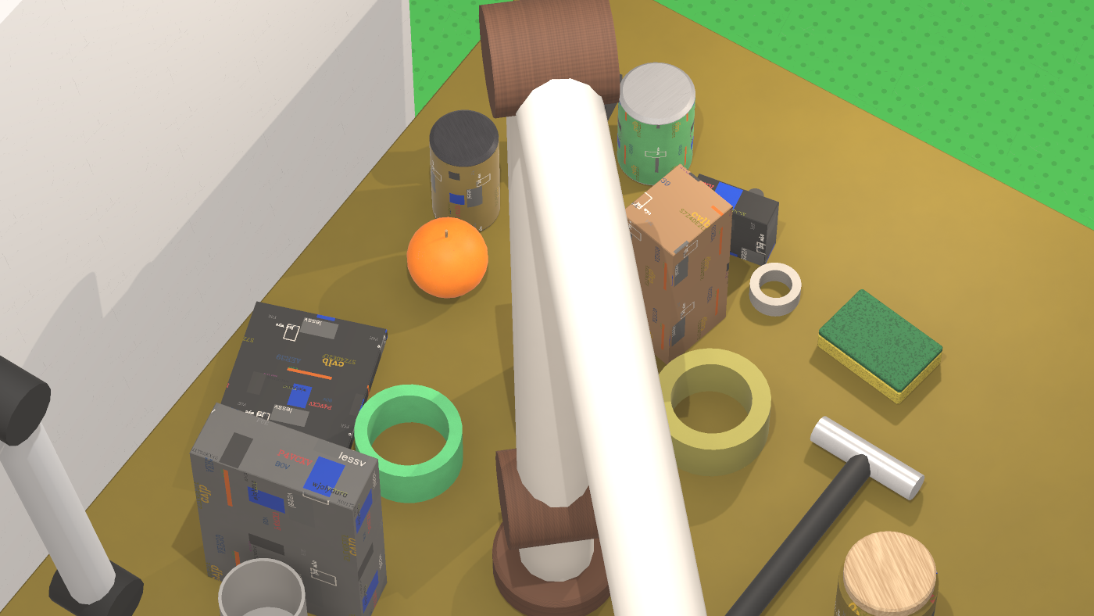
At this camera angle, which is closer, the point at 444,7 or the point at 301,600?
the point at 301,600

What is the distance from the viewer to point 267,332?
3808 mm

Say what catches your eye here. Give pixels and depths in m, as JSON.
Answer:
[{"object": "jar", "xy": [887, 578], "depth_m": 3.546}]

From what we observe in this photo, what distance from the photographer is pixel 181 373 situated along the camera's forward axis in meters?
4.294

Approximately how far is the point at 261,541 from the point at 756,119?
718 mm

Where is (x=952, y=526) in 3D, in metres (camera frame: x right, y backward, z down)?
(0.376, -3.707, 0.202)

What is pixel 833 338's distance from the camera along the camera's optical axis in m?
3.787

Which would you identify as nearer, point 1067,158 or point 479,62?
point 479,62

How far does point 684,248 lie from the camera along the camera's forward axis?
365.4 cm

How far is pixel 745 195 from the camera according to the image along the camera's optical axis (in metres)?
3.822

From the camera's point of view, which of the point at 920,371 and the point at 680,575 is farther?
the point at 920,371

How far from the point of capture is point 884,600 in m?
3.533

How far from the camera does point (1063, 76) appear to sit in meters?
4.787

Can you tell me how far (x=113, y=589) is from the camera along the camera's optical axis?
3.421m

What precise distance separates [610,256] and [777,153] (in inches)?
37.05

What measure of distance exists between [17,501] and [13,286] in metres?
0.334

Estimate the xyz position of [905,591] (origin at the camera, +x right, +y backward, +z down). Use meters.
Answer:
(0.316, -3.538, 0.250)

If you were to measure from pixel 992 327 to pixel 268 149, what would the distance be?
0.833 m
